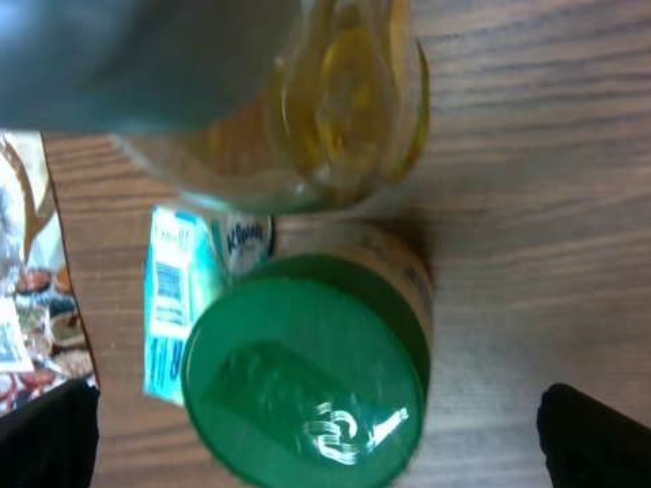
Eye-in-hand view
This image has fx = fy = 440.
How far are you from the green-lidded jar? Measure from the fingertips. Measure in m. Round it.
0.02 meters
